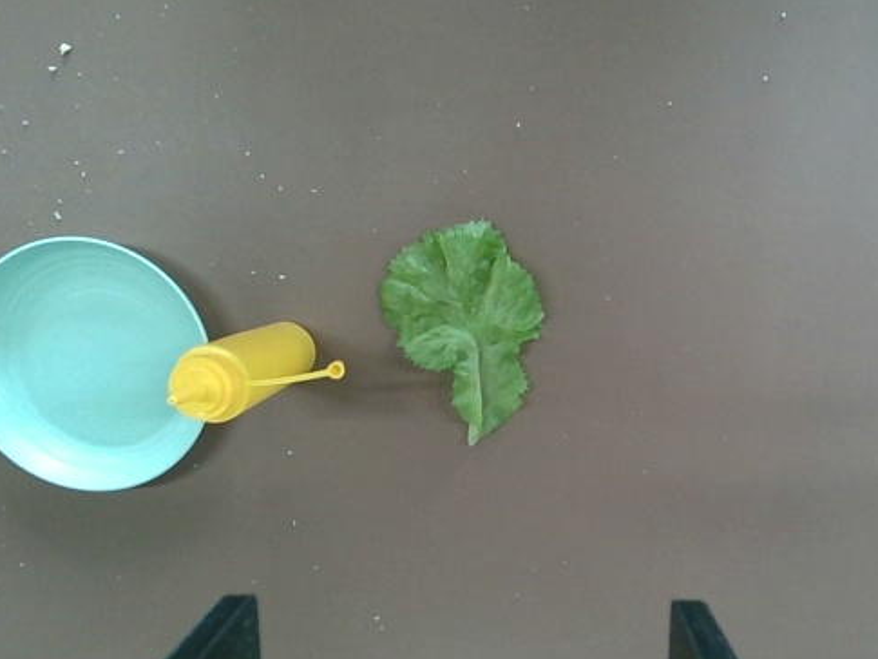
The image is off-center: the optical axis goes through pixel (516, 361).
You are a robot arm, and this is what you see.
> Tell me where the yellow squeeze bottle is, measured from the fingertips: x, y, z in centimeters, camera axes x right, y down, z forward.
-15.7, -5.2, 24.4
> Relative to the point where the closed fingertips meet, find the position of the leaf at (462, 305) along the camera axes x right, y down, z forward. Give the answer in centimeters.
-3.1, -10.3, 37.3
